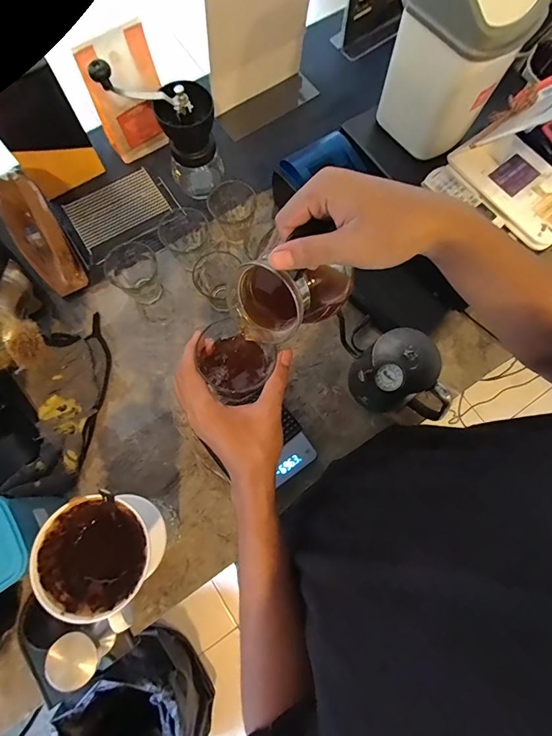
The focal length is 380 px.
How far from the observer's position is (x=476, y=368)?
62.3cm

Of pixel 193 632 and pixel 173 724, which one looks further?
pixel 193 632

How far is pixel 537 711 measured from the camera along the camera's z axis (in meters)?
0.137

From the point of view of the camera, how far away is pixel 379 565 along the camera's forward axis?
23.1cm

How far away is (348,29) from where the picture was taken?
0.758 metres

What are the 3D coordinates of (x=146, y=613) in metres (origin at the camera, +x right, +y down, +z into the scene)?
(-0.178, 0.337, 0.517)

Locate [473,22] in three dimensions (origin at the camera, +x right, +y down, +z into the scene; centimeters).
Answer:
(22.1, -38.8, 42.2)

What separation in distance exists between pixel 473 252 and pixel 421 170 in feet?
1.399

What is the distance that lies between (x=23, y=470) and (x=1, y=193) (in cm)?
41.2

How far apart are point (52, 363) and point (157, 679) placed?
950mm

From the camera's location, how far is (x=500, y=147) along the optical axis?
1.945ft

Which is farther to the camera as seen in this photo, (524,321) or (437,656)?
(524,321)

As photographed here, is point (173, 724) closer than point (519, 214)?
No

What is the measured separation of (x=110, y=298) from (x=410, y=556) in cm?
60.2

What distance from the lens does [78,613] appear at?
0.362 metres

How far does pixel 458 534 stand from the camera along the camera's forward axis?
0.213 m

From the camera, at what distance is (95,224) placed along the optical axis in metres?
0.622

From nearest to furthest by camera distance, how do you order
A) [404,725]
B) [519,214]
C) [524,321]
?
[404,725] → [524,321] → [519,214]

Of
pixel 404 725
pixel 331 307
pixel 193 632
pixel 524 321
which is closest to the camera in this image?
pixel 404 725

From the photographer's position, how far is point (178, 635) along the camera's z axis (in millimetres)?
1290

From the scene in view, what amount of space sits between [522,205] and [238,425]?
1.804ft

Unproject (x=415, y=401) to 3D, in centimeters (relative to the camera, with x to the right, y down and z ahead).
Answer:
(21.5, 5.2, 57.9)

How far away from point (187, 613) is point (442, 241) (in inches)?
58.98
